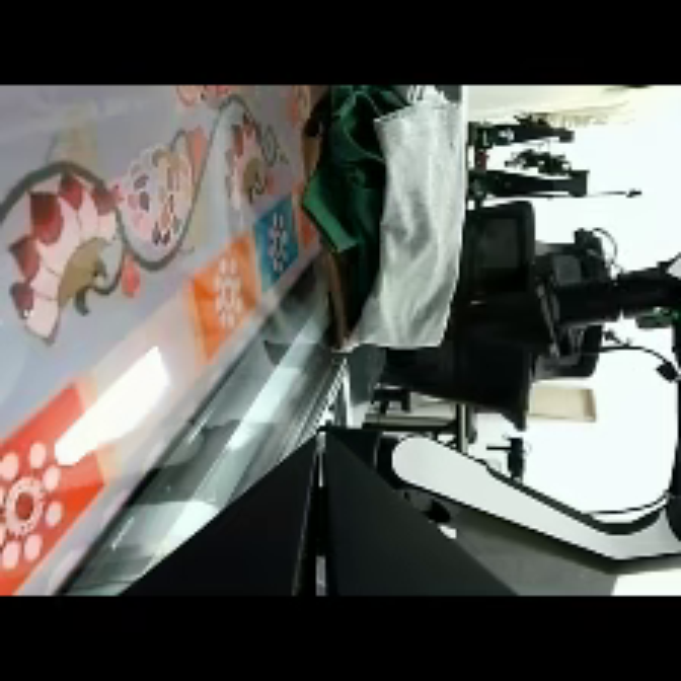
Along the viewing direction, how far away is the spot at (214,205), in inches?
The depth is 23.7in.
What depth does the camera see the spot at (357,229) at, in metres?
It's 0.835m away.
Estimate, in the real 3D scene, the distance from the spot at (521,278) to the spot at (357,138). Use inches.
Just about 37.4in.
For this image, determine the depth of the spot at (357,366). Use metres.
1.073m.
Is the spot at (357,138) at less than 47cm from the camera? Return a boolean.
false
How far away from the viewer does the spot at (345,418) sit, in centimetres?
94.1cm from the camera.
